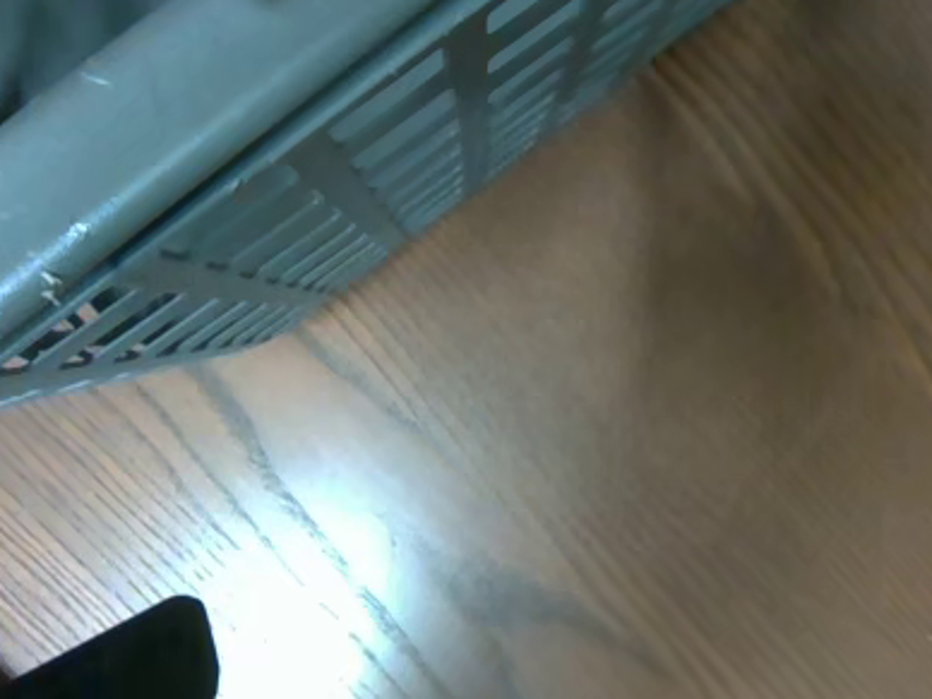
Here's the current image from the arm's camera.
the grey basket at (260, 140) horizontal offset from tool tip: Left by 51 mm.
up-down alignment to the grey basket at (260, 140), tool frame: Up by 51 mm.
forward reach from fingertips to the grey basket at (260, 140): 56 mm.
